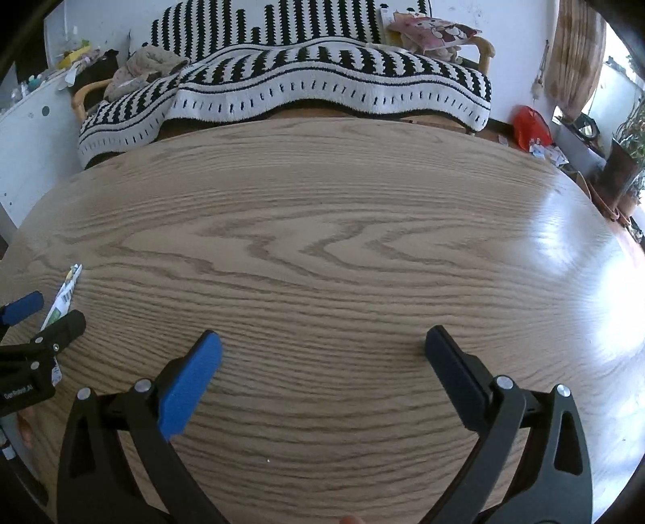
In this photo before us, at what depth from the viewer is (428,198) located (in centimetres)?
17.6

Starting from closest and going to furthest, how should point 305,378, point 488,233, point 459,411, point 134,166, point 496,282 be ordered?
point 459,411, point 305,378, point 496,282, point 488,233, point 134,166

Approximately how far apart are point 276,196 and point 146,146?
0.27 m

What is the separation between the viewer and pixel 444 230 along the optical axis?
6.16 inches

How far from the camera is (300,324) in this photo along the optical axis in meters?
0.12

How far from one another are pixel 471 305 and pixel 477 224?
0.241 ft

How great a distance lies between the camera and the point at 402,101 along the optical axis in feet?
2.06

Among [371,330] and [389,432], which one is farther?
[371,330]

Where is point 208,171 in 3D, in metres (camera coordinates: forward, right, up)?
(0.204, -0.108, 0.087)

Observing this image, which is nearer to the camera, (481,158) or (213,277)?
(213,277)

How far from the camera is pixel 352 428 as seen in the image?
0.298ft

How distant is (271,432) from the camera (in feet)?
0.29

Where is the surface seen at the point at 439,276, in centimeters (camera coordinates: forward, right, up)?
(13.5, 6.9, -0.7)

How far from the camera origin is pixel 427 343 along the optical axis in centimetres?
10.6

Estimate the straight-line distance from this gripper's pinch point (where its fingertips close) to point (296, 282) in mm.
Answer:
31

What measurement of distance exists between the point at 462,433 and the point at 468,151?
275 millimetres

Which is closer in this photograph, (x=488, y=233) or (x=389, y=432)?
(x=389, y=432)

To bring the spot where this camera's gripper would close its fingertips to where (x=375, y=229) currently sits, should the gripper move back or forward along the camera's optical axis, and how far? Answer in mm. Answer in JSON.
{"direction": "forward", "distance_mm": 28}

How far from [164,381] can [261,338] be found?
5.6cm

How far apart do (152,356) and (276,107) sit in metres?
0.74

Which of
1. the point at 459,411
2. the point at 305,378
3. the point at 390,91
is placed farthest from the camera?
the point at 390,91

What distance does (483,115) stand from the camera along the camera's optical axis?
0.64 meters

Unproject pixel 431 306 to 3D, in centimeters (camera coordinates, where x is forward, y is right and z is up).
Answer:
(12.4, 5.8, -2.3)

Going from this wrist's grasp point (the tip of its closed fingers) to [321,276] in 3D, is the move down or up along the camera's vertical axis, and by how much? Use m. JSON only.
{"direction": "up", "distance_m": 0.030}

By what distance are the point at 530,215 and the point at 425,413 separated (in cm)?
20.5

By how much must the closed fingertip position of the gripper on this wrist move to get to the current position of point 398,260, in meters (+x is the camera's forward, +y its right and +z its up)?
(0.013, 0.044, 0.039)

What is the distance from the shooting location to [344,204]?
171 millimetres
